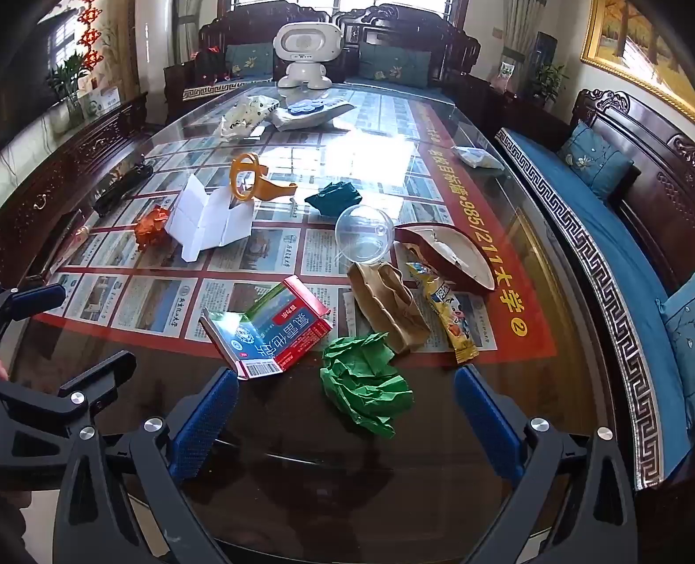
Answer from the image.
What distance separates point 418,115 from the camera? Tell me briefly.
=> The depth is 0.73m.
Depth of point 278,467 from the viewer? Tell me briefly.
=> About 0.16m.
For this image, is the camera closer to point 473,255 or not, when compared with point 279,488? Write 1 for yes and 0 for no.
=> 0
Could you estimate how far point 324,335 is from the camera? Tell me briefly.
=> Approximately 0.24m.
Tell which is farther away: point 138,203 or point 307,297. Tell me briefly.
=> Point 138,203 sits farther back.
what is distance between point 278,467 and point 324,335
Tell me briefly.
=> About 0.12m.
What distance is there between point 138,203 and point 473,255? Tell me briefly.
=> My estimate is 0.50m.
